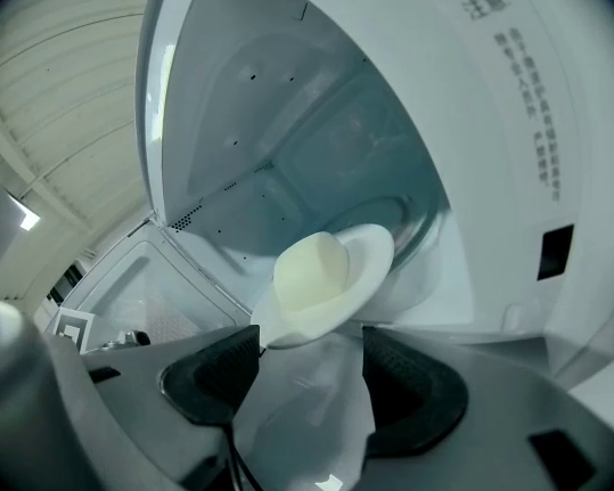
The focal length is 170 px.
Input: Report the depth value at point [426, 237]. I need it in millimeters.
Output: 111 millimeters
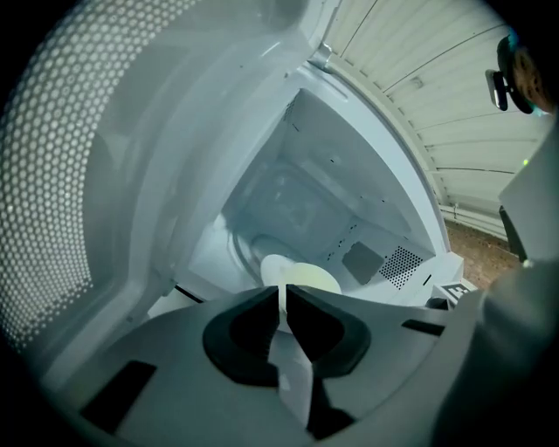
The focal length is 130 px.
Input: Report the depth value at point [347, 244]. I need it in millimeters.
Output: 333 millimeters
